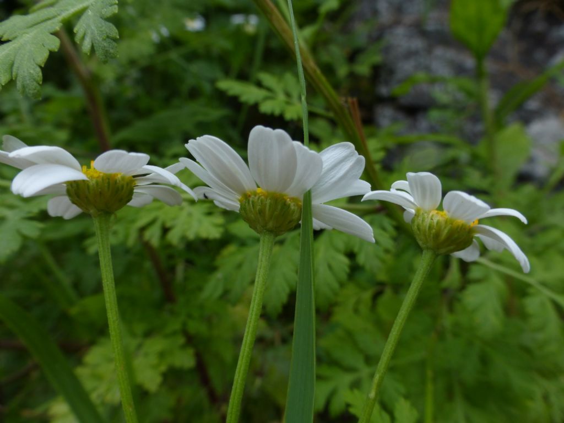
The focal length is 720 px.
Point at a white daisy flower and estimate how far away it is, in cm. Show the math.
Location: (280, 182)
Opposite edges: (180, 160), (369, 190)
Size in pixels = √((369 - 180)² + (190 - 160)²) = 191 px
True size ≈ 3.5 cm
Distance = focal length · true size / size in pixels = 720 · 3.5 / 191 = 13.2 cm
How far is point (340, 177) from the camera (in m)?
0.13
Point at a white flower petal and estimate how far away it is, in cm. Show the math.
Location: (43, 178)
Opposite edges: (12, 184), (81, 172)
Size in pixels = √((81 - 12)² + (184 - 172)²) = 70 px
True size ≈ 1.2 cm
Distance = focal length · true size / size in pixels = 720 · 1.2 / 70 = 12.3 cm
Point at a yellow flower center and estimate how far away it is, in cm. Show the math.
Location: (100, 191)
Opposite edges: (66, 192), (133, 189)
Size in pixels = √((133 - 66)² + (192 - 189)²) = 67 px
True size ≈ 1.2 cm
Distance = focal length · true size / size in pixels = 720 · 1.2 / 67 = 12.9 cm
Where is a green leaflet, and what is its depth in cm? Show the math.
Location: (268, 95)
Opposite edges: (217, 82), (299, 101)
Size in pixels = √((299 - 217)² + (101 - 82)²) = 84 px
True size ≈ 2.5 cm
Distance = focal length · true size / size in pixels = 720 · 2.5 / 84 = 21.4 cm
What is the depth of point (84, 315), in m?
0.24
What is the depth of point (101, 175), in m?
0.13
